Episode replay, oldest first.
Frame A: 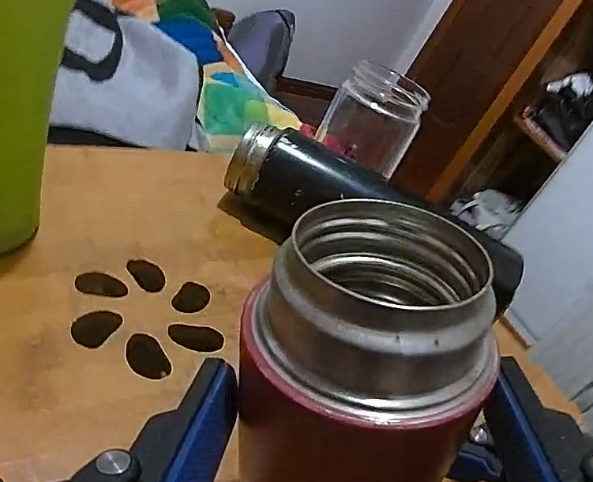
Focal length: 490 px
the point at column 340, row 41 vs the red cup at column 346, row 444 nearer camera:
The red cup at column 346, row 444.
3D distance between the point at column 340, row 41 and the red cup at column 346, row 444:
239 cm.
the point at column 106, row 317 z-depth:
22 cm.
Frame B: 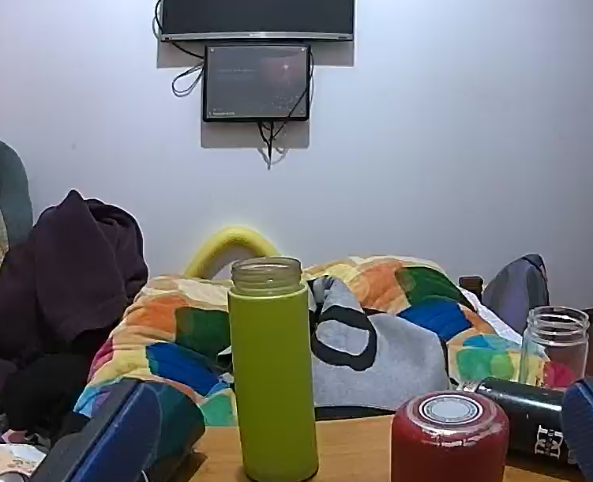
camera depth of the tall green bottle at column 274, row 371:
35 cm.
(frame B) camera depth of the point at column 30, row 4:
165 cm.
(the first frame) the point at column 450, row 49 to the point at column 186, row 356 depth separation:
209 cm.
